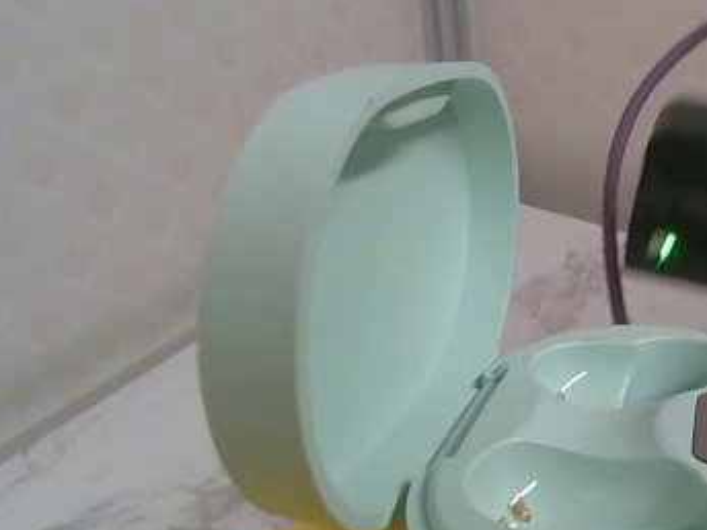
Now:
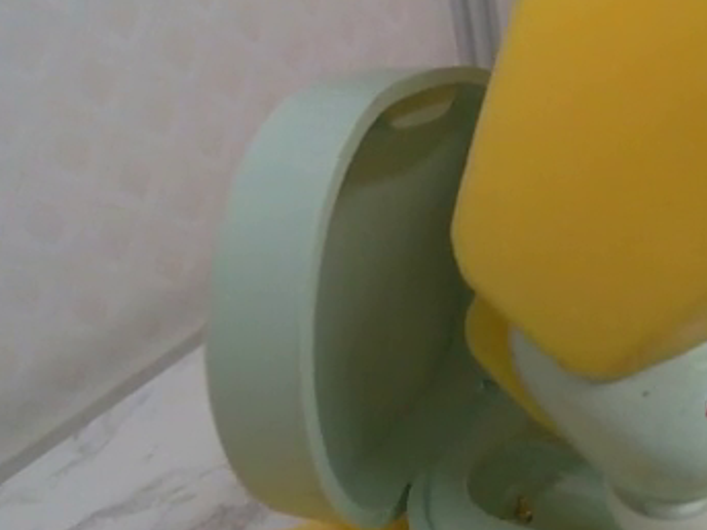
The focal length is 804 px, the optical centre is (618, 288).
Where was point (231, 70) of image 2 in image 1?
[204, 95]
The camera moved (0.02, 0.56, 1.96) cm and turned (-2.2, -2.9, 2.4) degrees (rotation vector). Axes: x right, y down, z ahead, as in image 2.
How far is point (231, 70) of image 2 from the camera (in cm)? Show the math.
Match in image 1: (204, 95)
Lens distortion: small
Corrected for the turn = (204, 95) rotated by (2.2, 2.9, -2.4) degrees = (242, 84)
Disparity in y = 84 - 70 = 14 px
Pixels from centre = 84 - 288 = -204 px
Depth = (focal length * move down - pixels from centre * move ahead) / disparity = (804 * 0.56 - (-204) * 1.96) / 14 = (450.24 - (-399.84)) / 14 = 850.08 / 14 = 60.7 cm
